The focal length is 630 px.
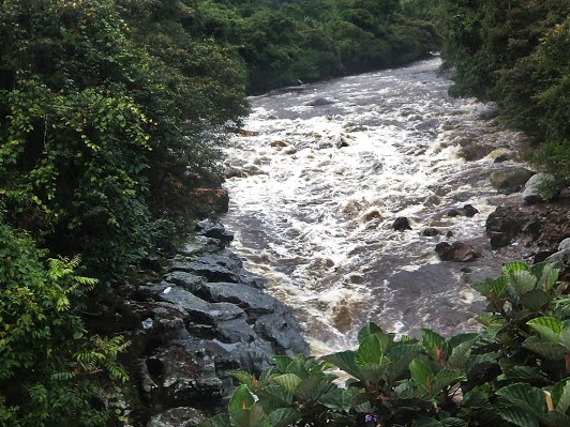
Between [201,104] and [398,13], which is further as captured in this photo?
[398,13]

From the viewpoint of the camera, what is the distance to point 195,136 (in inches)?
374

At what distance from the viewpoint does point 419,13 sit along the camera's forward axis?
41.2 m

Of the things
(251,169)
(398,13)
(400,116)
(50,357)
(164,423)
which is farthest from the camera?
(398,13)

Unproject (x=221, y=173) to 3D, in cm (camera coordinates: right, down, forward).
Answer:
(-114, -71, 1108)

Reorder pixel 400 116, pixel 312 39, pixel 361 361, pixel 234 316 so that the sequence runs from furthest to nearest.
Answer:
pixel 312 39
pixel 400 116
pixel 234 316
pixel 361 361

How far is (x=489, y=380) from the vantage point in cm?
235

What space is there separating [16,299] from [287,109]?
18.9 m

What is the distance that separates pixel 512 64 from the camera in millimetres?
14618

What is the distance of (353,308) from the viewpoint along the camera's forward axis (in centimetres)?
971

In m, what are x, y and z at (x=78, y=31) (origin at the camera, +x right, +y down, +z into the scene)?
(-2.34, -2.07, 7.02)

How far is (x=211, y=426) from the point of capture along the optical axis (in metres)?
1.96

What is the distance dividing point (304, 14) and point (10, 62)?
113ft

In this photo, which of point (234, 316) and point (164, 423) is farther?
point (234, 316)

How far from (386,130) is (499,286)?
15.7m

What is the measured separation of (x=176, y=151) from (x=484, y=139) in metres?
9.97

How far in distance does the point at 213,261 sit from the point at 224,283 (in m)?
0.75

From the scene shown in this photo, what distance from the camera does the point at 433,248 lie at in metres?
11.1

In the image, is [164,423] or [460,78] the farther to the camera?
[460,78]

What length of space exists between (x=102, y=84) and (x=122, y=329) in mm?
2786

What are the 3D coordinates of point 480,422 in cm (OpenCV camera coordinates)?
(63, 68, 205)

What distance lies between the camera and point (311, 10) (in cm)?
4003

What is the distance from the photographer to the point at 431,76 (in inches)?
1063
